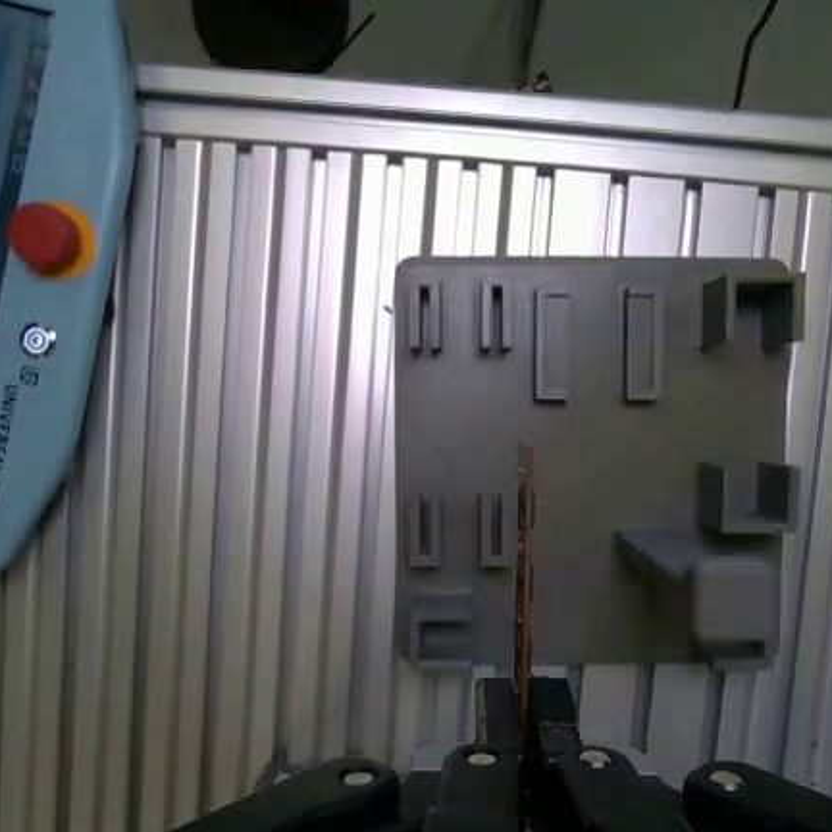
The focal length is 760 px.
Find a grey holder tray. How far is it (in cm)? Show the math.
Location: (642, 370)
Edges: (598, 260), (598, 661)
Size in the image = 661 − 260 = 401 px
True size ≈ 21.3 cm
Distance from the camera = focal length × true size ÷ size in the image = 760 × 21.3 ÷ 401 = 40.4 cm
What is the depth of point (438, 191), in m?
0.40
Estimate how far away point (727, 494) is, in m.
0.37
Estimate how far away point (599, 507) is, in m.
0.40
